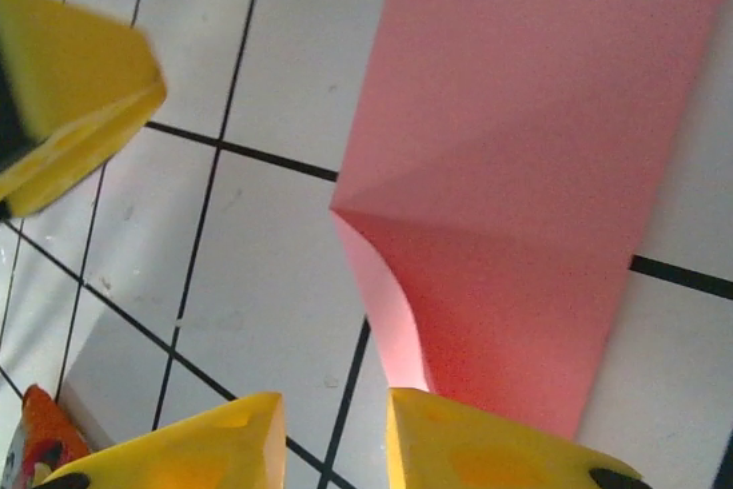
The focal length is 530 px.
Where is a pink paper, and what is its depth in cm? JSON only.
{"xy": [542, 40], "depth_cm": 14.7}
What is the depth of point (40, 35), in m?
0.112
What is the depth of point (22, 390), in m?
0.354
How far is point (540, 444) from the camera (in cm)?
6.8
